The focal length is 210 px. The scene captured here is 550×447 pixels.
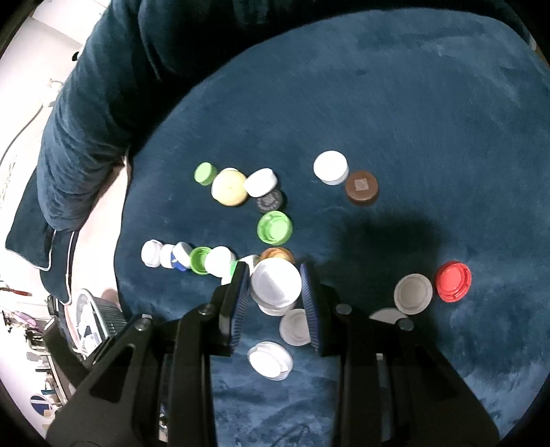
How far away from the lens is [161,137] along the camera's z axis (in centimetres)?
37.7

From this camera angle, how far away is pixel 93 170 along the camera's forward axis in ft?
1.265

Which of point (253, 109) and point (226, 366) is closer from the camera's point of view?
point (226, 366)

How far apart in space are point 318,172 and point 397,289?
12.2 cm

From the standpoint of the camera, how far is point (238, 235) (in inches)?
8.86

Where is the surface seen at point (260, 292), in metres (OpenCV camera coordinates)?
(-0.006, 0.041, 0.115)

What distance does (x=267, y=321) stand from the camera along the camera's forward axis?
182mm

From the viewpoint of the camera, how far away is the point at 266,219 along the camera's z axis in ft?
0.651

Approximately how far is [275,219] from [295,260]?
4.2 cm

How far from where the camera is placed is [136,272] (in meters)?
0.305

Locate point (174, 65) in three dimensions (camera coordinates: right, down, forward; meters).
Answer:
(-0.176, -0.277, 0.278)

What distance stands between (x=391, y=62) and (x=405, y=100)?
0.073 metres

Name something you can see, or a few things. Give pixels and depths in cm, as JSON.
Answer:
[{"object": "blue cushion", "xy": [413, 103], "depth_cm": 16.4}]

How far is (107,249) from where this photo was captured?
39.3cm

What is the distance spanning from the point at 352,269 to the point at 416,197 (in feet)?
0.275

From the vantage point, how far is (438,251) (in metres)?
0.132

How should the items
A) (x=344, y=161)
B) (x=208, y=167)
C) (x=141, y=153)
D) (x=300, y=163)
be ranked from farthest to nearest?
(x=141, y=153)
(x=208, y=167)
(x=300, y=163)
(x=344, y=161)

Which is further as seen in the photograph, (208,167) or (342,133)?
(208,167)
